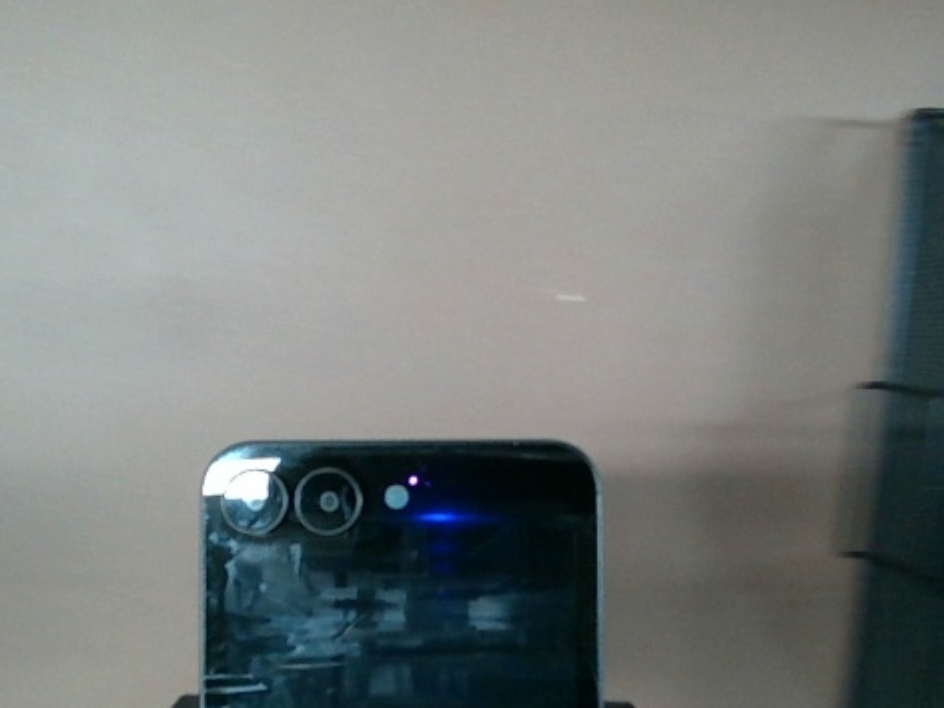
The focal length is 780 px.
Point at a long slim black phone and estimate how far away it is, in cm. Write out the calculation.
Position in the image: (403, 676)
Opposite edges: (203, 672), (597, 669)
Size in the image = √((597 − 203)² + (672 − 669)²) = 394 px
True size ≈ 7.2 cm
Depth = focal length × true size / size in the image = 780 × 7.2 / 394 = 14.3 cm
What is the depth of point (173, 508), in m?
0.369
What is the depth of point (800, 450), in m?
0.395
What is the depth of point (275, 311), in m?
0.363
